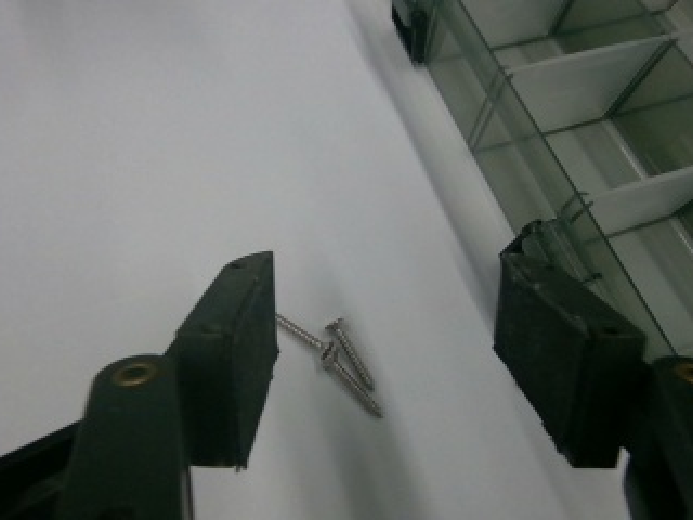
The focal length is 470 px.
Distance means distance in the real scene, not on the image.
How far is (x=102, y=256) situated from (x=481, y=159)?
5.51 inches

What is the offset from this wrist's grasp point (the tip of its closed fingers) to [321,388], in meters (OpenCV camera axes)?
(-0.017, 0.034, 0.034)

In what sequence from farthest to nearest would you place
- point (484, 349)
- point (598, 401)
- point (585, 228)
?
point (484, 349)
point (585, 228)
point (598, 401)

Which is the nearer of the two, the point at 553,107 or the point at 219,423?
the point at 219,423

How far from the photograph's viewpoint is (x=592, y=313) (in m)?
0.073

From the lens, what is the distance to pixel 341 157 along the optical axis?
7.16 inches

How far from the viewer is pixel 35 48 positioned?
19.8 centimetres

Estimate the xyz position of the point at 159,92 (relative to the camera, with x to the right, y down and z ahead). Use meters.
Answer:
(-0.076, -0.068, 0.191)

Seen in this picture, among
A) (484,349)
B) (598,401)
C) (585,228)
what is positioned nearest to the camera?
(598,401)

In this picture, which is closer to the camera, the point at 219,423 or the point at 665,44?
the point at 219,423

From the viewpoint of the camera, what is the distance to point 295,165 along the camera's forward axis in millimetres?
179

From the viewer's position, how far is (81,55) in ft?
0.647

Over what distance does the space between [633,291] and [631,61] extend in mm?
93

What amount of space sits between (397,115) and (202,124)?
7.8 cm

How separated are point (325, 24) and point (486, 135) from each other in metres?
0.096

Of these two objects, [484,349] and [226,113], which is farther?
[226,113]

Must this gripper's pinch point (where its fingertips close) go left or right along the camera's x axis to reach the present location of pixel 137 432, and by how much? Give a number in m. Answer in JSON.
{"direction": "left", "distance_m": 0.035}

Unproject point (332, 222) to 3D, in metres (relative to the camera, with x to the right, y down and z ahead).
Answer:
(-0.005, -0.014, 0.170)

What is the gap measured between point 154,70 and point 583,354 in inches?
7.68

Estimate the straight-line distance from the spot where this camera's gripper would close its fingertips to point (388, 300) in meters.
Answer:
0.048

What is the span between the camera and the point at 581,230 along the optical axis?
129 millimetres

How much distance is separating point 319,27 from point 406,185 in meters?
0.090

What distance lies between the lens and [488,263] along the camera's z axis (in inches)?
6.55

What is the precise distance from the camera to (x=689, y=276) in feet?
0.547

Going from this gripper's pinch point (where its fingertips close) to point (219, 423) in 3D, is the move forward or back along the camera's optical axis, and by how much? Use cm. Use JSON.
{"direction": "back", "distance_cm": 4.1}

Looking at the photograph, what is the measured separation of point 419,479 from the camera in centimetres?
13.7

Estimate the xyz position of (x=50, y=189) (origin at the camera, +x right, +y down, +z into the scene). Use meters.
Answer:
(-0.107, -0.026, 0.170)
